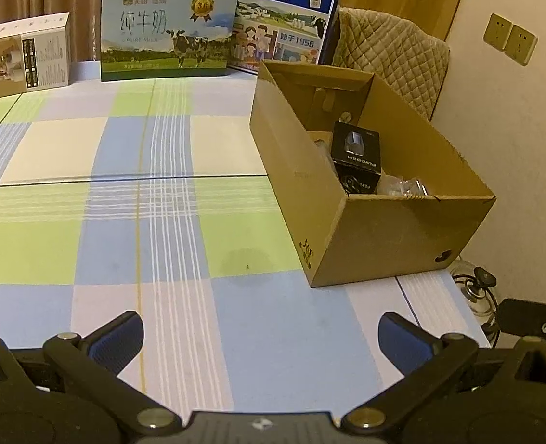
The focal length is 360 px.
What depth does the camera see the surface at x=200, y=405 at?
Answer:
27.1 cm, roughly.
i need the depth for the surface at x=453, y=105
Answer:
I'd estimate 94.0 cm.
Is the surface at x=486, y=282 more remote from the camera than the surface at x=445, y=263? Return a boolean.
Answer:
true
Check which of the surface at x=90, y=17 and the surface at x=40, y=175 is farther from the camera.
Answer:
The surface at x=90, y=17 is further.
